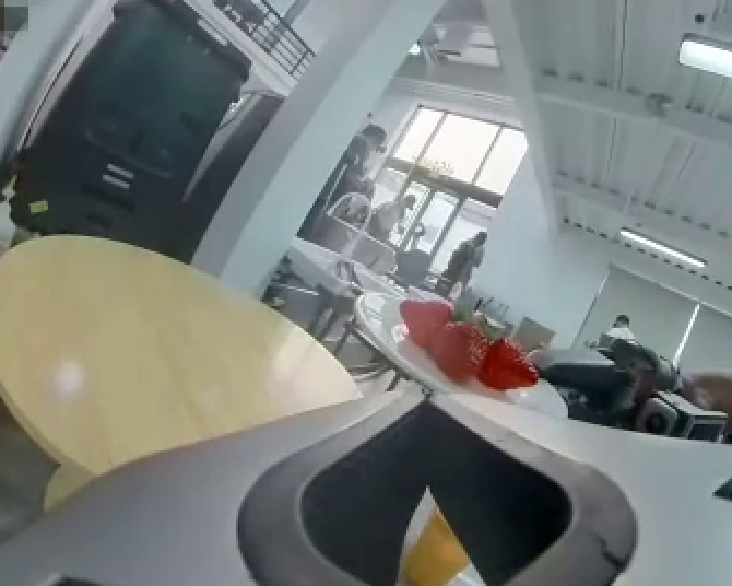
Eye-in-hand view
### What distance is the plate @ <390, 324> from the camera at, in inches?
8.3 in.

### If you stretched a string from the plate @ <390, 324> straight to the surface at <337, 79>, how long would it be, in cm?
104.0 cm.

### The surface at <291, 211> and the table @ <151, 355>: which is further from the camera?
The surface at <291, 211>.

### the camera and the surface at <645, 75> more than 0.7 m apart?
Yep.

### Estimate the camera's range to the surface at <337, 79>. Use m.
0.954 m.

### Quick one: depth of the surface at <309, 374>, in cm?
57.7 cm.

